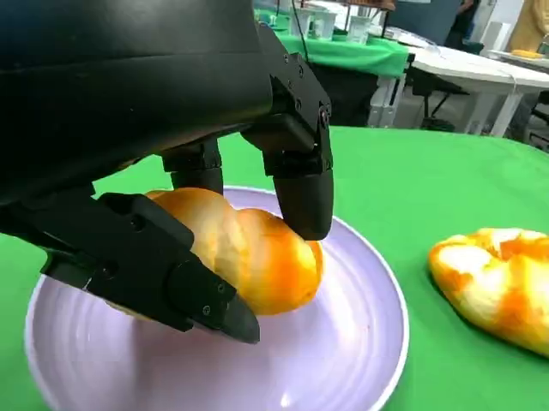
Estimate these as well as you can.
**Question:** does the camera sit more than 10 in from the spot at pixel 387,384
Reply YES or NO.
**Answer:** NO

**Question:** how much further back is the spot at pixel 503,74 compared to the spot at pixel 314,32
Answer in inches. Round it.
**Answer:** ~7 in

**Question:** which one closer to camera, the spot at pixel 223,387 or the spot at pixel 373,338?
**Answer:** The spot at pixel 223,387

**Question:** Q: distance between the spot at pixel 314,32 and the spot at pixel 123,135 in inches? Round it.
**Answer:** ~34 in

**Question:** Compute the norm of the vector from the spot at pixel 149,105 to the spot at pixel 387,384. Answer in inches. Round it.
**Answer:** ~6 in

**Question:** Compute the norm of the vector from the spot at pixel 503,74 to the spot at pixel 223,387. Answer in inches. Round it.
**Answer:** ~45 in

